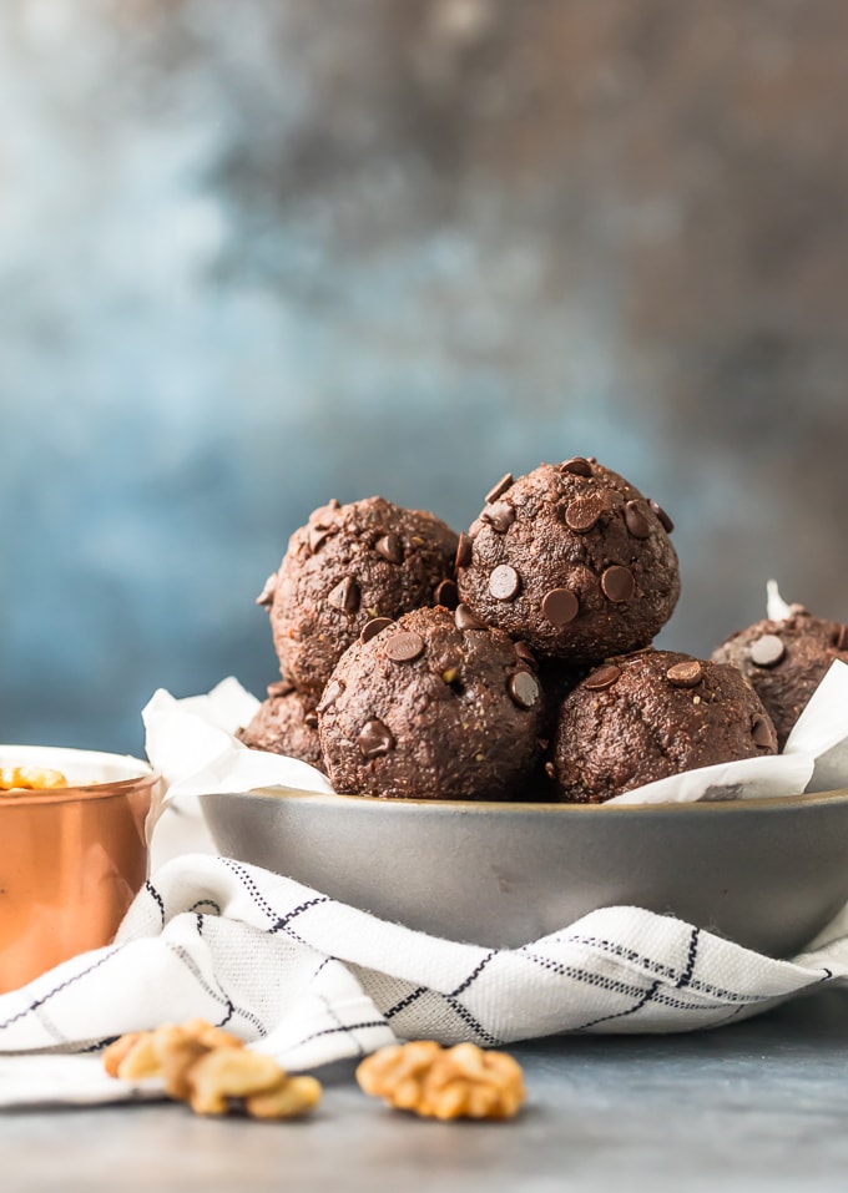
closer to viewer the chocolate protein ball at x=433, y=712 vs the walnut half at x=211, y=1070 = walnut half
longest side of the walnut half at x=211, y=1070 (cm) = 3
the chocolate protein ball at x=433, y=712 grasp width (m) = 0.04
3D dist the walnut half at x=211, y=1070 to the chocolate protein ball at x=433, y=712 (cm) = 9
